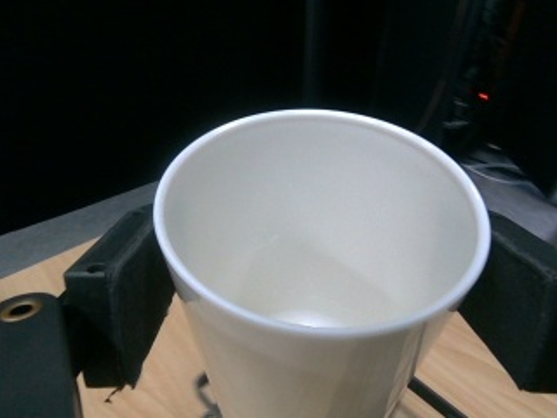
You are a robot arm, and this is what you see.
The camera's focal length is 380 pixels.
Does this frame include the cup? Yes
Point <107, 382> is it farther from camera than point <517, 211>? No
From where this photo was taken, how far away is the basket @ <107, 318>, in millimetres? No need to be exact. Not visible
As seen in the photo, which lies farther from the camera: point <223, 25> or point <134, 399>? point <223, 25>
